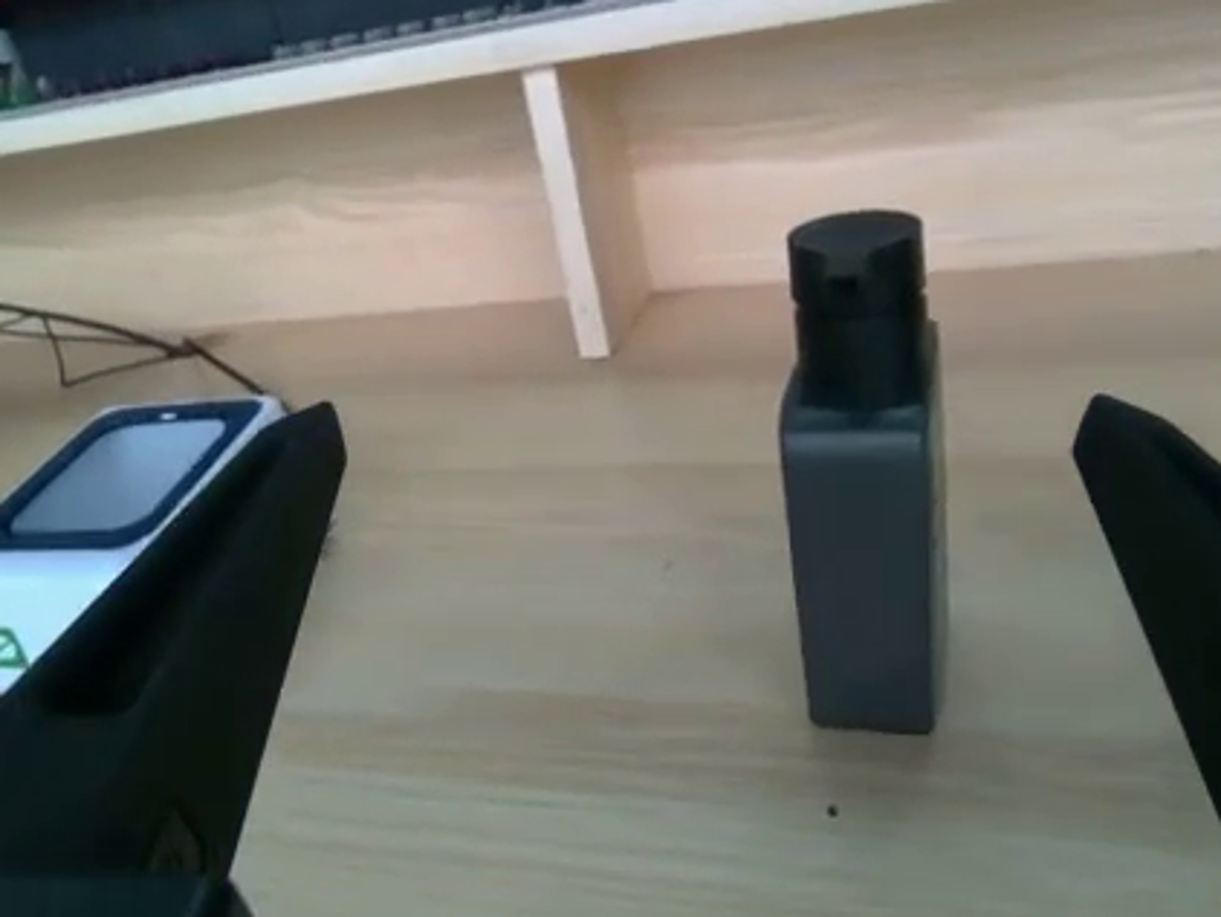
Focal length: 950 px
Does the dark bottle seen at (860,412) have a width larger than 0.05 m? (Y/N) N
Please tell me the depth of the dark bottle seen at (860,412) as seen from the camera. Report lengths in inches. Approximately 8.5 in.
